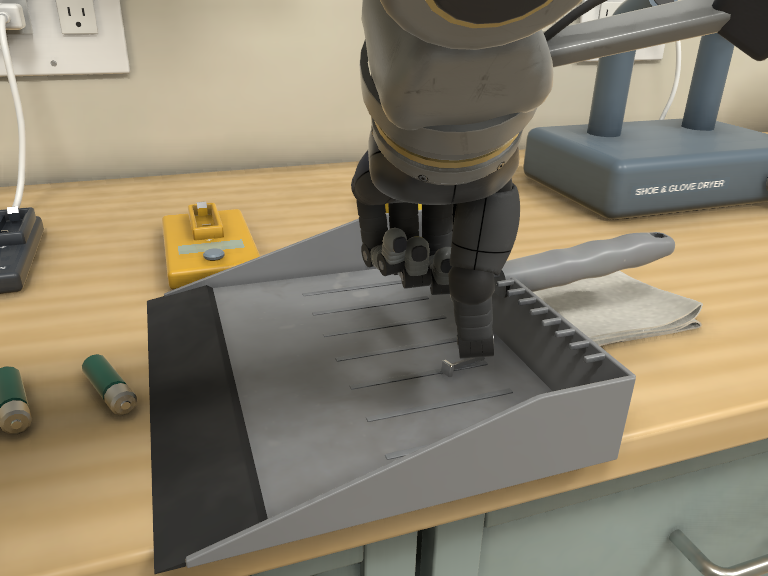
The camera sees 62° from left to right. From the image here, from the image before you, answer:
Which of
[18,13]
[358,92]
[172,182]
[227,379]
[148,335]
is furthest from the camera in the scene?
[358,92]

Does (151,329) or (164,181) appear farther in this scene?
(164,181)

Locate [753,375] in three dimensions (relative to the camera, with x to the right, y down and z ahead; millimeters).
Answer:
(221, 52, 379)

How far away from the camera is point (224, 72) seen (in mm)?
711

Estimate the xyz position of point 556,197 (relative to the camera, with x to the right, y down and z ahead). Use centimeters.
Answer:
(18.6, -9.8, 68.4)

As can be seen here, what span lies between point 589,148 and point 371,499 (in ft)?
1.591

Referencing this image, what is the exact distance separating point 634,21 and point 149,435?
0.924 feet

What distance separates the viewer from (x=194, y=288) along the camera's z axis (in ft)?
1.498

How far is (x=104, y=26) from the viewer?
0.649m

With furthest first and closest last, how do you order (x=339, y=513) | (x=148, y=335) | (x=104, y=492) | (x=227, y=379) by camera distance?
1. (x=148, y=335)
2. (x=227, y=379)
3. (x=104, y=492)
4. (x=339, y=513)

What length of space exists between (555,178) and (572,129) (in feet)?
0.240

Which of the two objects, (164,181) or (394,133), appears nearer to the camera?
(394,133)

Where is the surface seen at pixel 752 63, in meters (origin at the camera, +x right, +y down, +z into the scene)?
(0.552, -0.336, 0.948)

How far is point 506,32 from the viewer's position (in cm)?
17.2

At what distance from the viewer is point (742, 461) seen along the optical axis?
42.2 centimetres

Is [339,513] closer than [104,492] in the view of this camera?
Yes

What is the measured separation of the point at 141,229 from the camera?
0.576 metres

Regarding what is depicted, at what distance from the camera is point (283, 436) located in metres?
0.314

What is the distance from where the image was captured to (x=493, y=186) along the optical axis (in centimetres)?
26.0

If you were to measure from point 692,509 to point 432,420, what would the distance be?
0.222 m

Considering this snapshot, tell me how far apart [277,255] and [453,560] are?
240 millimetres

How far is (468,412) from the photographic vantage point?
336 millimetres

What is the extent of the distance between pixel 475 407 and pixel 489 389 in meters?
0.020
